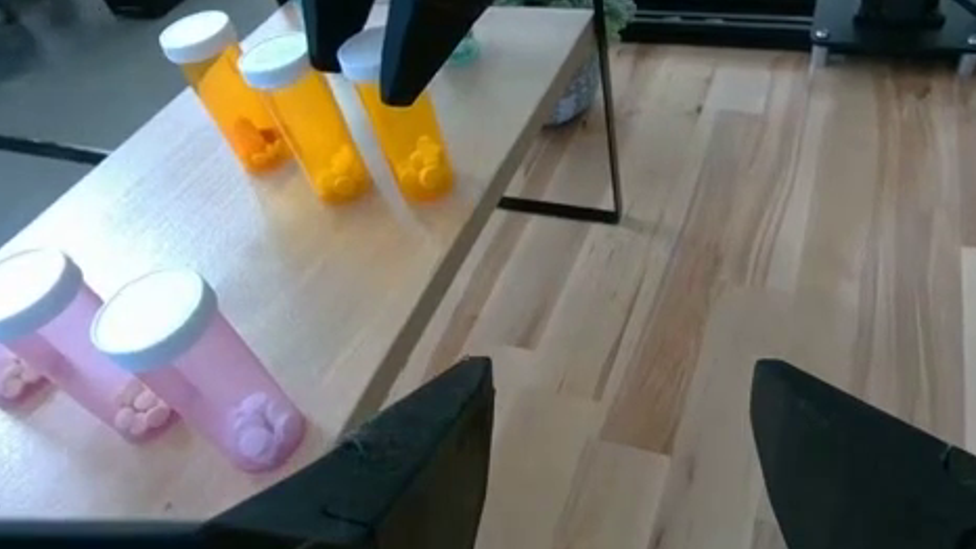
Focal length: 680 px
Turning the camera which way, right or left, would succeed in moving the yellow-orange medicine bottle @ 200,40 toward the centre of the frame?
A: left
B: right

A

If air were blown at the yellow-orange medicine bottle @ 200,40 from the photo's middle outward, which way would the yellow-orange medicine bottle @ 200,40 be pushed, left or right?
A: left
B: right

A

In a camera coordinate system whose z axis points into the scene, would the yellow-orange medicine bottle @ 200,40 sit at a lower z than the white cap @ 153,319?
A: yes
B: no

B

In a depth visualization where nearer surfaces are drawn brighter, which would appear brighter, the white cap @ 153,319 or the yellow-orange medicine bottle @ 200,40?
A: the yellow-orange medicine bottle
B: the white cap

B

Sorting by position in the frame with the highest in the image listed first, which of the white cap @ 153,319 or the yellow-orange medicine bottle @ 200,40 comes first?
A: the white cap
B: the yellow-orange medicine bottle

B

